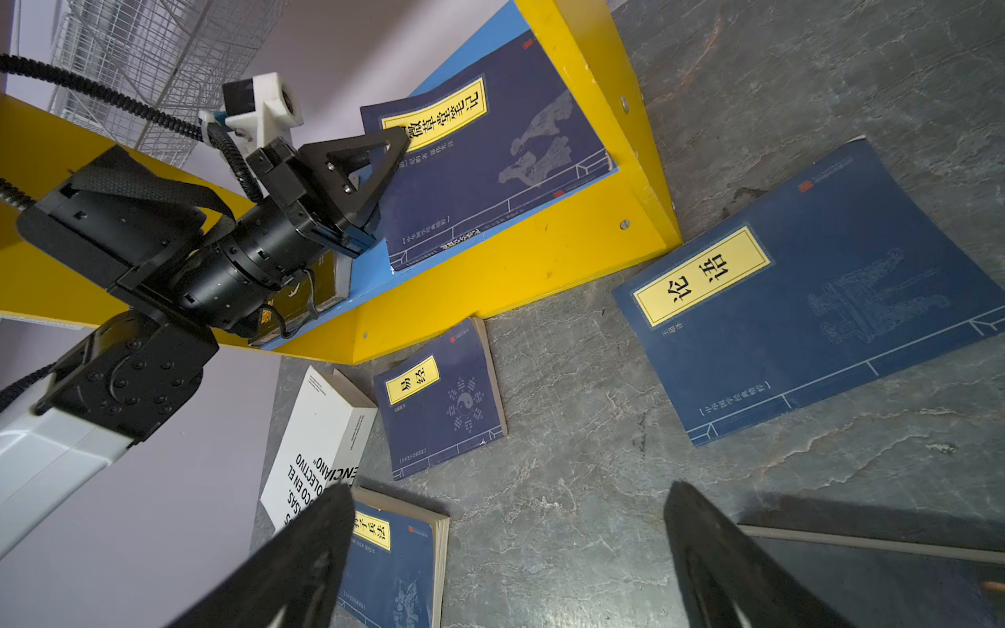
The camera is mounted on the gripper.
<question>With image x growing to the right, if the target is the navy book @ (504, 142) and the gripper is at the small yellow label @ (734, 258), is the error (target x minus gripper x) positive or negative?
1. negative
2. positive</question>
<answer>1. negative</answer>
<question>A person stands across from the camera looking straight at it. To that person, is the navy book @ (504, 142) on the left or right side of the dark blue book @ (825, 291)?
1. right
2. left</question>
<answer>1. right</answer>
